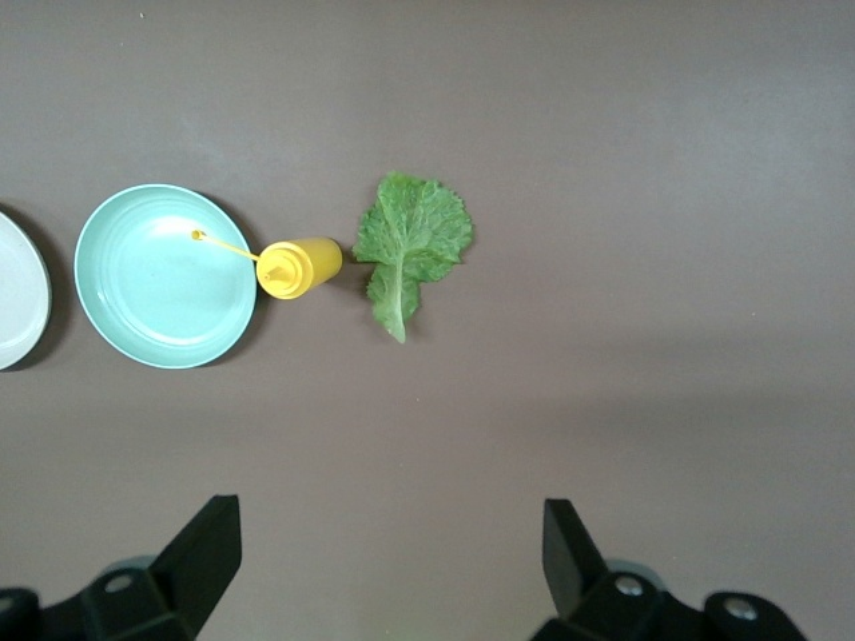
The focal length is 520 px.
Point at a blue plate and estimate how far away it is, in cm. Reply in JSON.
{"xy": [167, 297], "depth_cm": 57.5}
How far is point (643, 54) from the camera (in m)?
0.52
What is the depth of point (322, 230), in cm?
56.1
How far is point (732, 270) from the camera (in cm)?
55.1
